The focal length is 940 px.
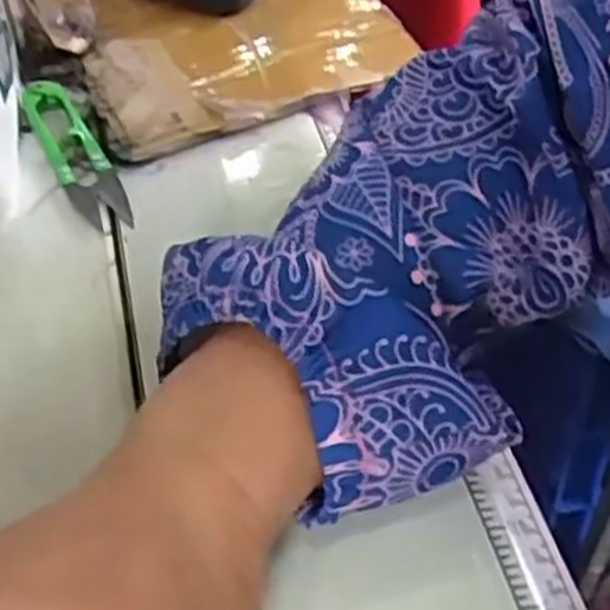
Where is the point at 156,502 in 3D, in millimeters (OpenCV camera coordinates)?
(-37, 48, 234)

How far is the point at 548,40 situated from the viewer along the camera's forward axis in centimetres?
30.0

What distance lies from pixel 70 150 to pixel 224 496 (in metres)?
0.218

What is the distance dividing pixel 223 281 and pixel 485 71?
11.3cm

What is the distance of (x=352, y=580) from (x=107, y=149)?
22.3cm

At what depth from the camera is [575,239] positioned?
313 mm

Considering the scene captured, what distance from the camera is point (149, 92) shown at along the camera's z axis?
16.38 inches

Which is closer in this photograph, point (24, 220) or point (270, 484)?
point (270, 484)

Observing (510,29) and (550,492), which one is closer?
(510,29)

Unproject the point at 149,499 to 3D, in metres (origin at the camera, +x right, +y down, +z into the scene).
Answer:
(-0.038, 0.048, 0.233)

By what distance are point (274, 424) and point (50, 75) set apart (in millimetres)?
264

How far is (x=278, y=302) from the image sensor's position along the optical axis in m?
0.264

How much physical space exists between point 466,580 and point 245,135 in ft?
0.711

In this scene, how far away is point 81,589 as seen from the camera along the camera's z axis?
0.204 metres

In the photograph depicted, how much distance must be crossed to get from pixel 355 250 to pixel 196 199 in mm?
131

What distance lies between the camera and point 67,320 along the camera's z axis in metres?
0.346

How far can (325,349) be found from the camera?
0.260 meters

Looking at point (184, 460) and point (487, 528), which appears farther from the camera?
point (487, 528)

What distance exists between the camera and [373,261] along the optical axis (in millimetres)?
281

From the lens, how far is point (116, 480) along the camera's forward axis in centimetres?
24.1

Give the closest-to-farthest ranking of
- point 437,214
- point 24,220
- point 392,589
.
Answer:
point 392,589 < point 437,214 < point 24,220

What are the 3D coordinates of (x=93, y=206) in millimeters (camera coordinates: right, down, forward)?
(-87, -41, 386)

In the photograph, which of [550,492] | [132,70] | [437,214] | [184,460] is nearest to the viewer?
[184,460]
